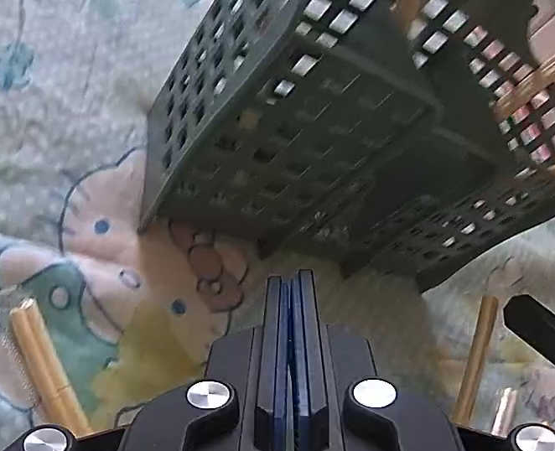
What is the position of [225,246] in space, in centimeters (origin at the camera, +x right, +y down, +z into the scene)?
(-2.2, 0.9, 21.9)

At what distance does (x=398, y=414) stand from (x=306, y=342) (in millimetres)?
25

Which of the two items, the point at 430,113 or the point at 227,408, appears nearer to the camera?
the point at 227,408

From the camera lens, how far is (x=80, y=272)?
0.173 m

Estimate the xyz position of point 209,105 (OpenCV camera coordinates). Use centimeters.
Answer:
(-2.3, -4.0, 16.7)

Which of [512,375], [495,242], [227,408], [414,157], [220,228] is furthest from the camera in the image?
[512,375]

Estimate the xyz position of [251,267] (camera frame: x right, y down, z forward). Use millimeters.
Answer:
(-11, 18, 222)

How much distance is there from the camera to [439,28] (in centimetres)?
21.6

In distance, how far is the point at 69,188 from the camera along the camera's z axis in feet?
0.612

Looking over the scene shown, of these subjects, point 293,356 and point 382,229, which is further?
point 382,229

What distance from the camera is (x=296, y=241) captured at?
0.234m

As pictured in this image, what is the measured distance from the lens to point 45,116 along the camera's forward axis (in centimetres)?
19.3

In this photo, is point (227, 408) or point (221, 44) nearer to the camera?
point (227, 408)

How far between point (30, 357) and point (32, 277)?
0.028 meters

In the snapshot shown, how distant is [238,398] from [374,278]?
7.72 inches

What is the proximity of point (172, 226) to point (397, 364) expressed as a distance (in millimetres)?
128

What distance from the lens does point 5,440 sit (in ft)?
0.430

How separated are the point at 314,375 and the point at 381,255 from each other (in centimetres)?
16.9

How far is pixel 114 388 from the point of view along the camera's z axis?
0.530 feet

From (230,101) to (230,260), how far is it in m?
0.085

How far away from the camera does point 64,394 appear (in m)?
0.149

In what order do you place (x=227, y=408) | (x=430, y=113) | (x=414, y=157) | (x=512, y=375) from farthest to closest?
(x=512, y=375) → (x=414, y=157) → (x=430, y=113) → (x=227, y=408)

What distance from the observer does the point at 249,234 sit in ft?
0.733
